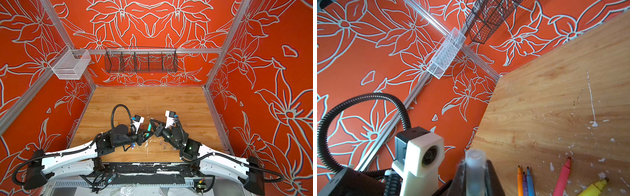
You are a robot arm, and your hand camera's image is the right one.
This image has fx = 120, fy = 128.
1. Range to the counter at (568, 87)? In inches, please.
It's 15.2 inches away.
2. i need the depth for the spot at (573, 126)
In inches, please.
Roughly 12.3 inches.
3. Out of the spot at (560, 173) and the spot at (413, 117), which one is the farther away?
The spot at (413, 117) is further.
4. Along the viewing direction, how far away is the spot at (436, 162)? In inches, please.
That's 5.1 inches.
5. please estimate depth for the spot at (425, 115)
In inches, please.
The camera is 26.9 inches from the spot at (425, 115).
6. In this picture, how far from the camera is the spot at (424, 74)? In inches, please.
I'd say 27.7 inches.
